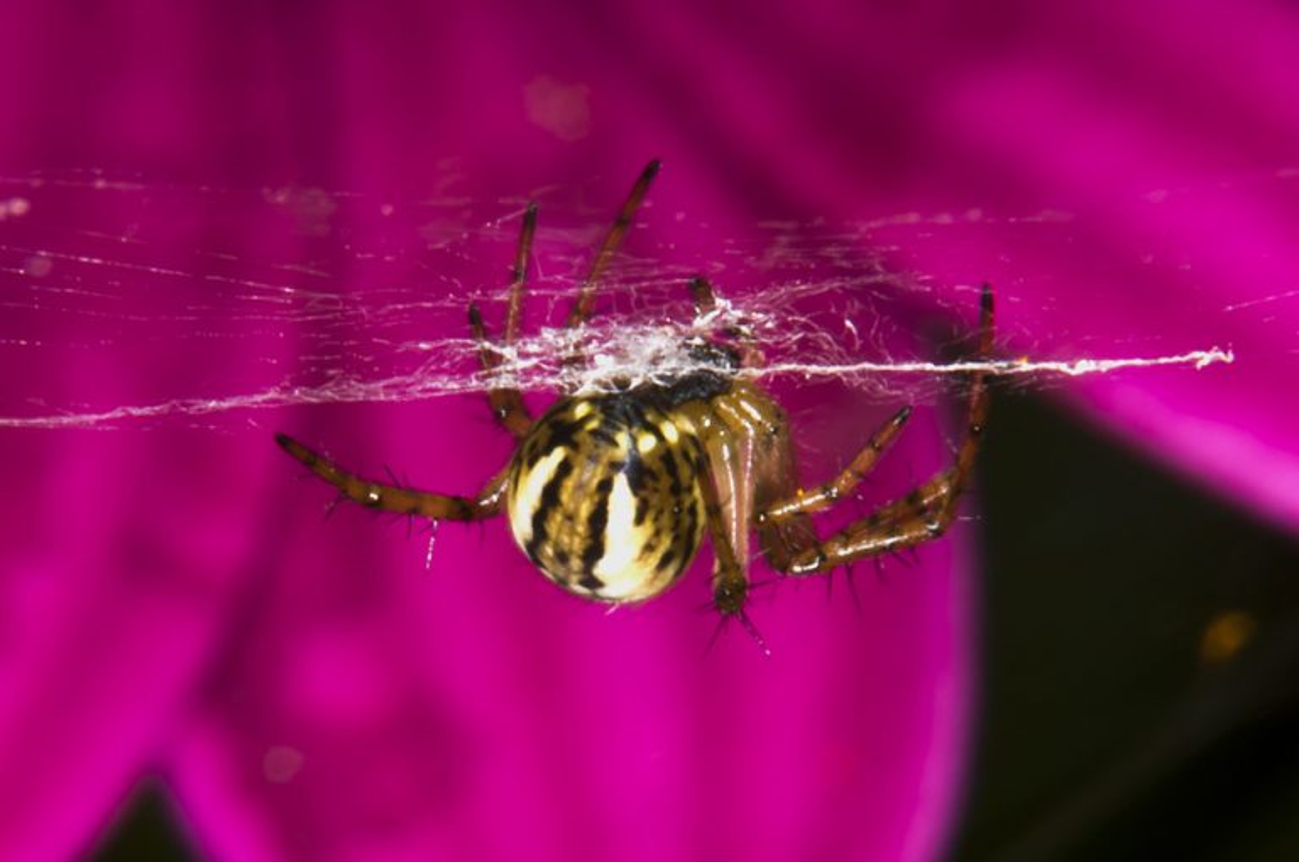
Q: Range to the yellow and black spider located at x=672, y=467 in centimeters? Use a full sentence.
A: The yellow and black spider located at x=672, y=467 sits 4.6 centimeters from the camera.
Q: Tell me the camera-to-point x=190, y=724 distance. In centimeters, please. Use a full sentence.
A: Measured from the camera, point x=190, y=724 is 4.7 centimeters away.
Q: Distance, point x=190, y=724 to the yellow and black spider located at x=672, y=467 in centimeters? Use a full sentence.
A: The straight-line distance between point x=190, y=724 and the yellow and black spider located at x=672, y=467 is 1.0 centimeters.
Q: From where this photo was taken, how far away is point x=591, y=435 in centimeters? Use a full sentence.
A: Point x=591, y=435 lies at roughly 4.5 centimeters from the camera.
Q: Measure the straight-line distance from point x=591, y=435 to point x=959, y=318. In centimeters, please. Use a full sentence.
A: Point x=959, y=318 lies at a distance from point x=591, y=435 of about 0.7 centimeters.
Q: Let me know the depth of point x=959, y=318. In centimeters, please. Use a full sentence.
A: Point x=959, y=318 has a depth from the camera of 4.5 centimeters.
